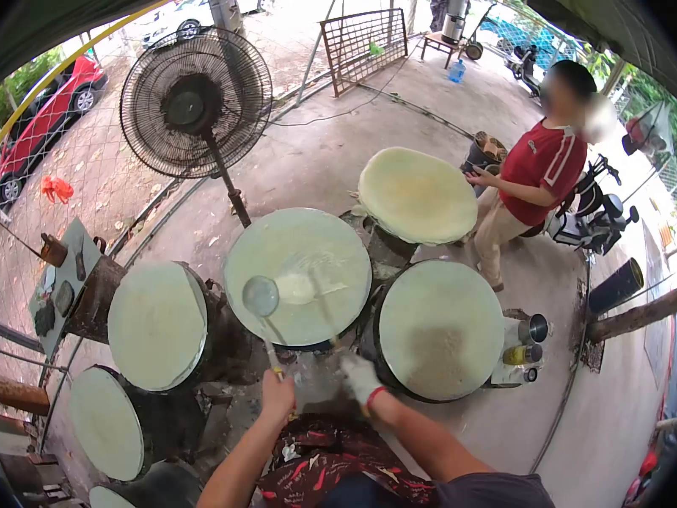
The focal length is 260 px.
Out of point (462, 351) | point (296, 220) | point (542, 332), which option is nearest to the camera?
point (462, 351)

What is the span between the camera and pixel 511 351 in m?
0.855

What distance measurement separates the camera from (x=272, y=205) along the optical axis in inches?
70.31

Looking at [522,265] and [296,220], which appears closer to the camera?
[296,220]

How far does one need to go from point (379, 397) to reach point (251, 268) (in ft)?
1.465

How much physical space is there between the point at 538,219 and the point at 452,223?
659 millimetres

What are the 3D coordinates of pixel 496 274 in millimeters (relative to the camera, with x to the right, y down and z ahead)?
(935, 118, 1329)

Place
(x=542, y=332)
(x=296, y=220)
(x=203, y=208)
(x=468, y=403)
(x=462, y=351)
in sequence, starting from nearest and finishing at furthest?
(x=462, y=351)
(x=296, y=220)
(x=542, y=332)
(x=468, y=403)
(x=203, y=208)

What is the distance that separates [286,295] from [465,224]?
0.558 metres

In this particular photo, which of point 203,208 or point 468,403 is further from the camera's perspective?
point 203,208

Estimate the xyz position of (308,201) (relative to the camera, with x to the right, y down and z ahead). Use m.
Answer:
(-0.216, -0.378, 1.830)

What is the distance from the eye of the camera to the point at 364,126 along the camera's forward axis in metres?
2.181

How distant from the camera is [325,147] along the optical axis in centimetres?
200.8

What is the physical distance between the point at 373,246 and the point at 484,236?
624mm

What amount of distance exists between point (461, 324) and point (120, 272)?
3.946 feet

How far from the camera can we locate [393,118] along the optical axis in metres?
2.311

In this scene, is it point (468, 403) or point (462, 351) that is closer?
point (462, 351)

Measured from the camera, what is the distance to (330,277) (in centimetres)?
67.6

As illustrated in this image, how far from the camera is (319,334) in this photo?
0.604m

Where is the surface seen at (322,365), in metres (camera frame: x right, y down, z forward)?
(-0.084, 0.590, 1.288)

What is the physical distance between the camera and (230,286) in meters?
0.647

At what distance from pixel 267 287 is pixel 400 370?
1.291 feet

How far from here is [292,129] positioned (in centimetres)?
207.0
